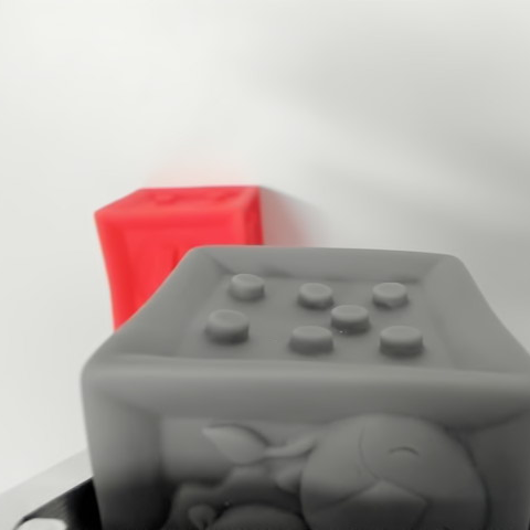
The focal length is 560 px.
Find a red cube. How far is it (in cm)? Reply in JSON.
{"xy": [148, 229], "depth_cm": 21.1}
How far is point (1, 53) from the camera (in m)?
0.238
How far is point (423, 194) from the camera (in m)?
0.256
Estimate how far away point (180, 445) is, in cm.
7.1
